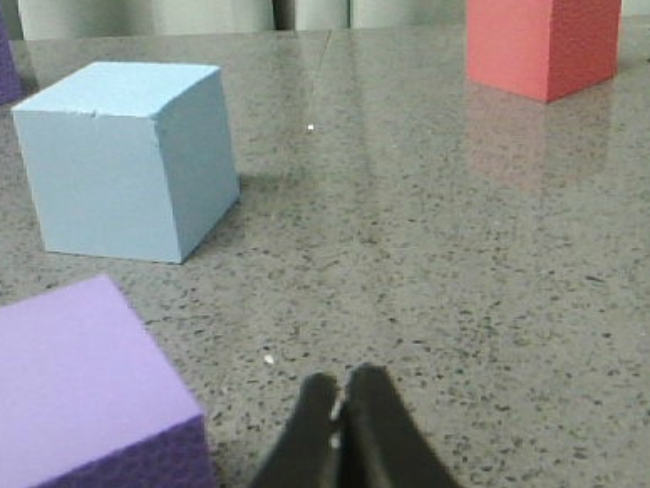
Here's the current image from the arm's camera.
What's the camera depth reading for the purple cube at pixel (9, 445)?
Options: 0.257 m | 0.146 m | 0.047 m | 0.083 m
0.146 m
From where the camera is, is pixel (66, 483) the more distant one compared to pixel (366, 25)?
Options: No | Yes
No
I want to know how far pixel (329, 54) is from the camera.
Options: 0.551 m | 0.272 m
0.551 m
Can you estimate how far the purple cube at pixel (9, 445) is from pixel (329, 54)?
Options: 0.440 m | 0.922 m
0.440 m
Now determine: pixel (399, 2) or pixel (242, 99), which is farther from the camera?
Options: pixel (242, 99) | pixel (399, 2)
pixel (399, 2)
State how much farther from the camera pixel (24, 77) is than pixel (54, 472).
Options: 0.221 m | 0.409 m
0.409 m
